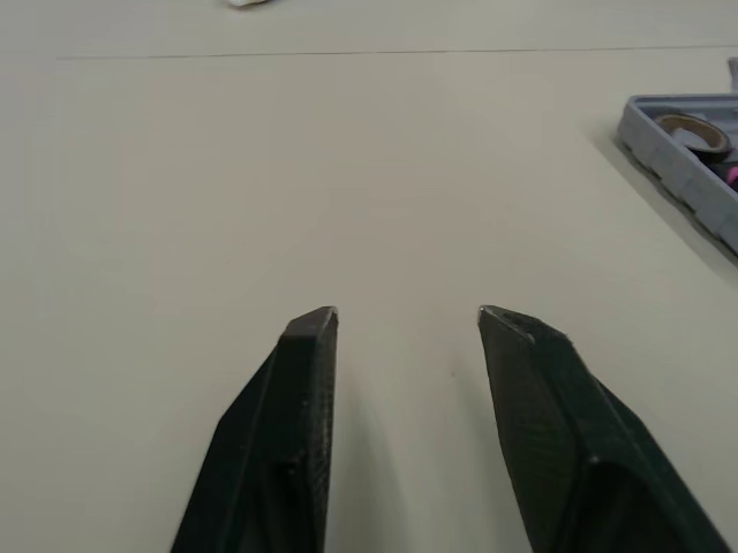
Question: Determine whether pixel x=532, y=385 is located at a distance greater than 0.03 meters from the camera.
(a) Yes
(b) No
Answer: (a) Yes

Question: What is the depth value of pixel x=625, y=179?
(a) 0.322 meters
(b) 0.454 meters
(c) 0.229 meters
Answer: (c) 0.229 meters

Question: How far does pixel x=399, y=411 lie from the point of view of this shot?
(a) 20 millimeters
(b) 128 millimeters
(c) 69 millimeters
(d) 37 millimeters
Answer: (b) 128 millimeters

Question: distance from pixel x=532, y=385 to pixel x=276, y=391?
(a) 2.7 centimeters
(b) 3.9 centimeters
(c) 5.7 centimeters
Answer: (b) 3.9 centimeters

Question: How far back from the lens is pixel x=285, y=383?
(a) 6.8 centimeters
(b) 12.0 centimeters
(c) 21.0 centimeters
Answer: (a) 6.8 centimeters

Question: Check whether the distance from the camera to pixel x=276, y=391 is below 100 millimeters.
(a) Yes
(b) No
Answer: (a) Yes

